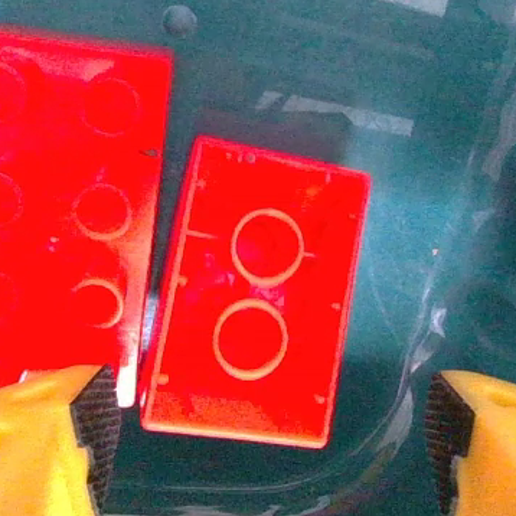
**Question:** To move the red lego at 58,118 toward the frame edge it is already nearest, should the wrist yaw left or right?
**Answer:** Right

**Question:** Splitting the image down the middle, would the right piece hold more or less of the red lego at 58,118 than the left piece?
**Answer:** Less

